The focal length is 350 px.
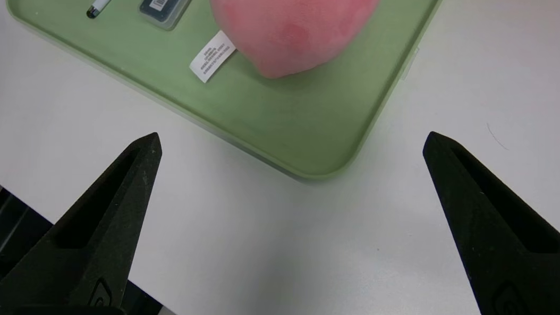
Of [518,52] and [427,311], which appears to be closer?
[427,311]

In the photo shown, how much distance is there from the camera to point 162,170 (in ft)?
0.96

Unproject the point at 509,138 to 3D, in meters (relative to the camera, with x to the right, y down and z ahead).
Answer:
(0.171, -0.014, 0.265)

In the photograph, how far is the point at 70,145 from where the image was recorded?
0.30m

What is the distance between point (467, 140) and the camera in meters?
0.27

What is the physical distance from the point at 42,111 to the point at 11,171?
6.4cm

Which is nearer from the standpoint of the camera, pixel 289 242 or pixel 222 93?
pixel 289 242

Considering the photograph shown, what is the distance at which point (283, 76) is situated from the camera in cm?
27.6

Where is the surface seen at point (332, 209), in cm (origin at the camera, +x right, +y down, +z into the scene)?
(4.0, 4.0, 27.0)

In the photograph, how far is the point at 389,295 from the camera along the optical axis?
25.4 centimetres

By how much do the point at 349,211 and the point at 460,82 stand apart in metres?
0.13

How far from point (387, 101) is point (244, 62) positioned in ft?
0.40

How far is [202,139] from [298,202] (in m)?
0.10

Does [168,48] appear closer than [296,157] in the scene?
No

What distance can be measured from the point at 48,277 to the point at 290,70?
226 mm

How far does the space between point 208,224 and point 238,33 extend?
150 millimetres

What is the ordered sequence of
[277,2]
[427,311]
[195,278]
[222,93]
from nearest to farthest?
[277,2], [427,311], [195,278], [222,93]

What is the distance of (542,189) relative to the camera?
10.10 inches

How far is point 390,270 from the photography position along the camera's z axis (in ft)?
0.84

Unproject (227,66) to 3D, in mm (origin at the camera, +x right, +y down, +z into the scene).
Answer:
(-46, -79, 299)

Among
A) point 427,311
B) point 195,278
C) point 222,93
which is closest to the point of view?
point 427,311

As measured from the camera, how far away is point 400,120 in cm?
27.6

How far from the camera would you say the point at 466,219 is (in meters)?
0.09
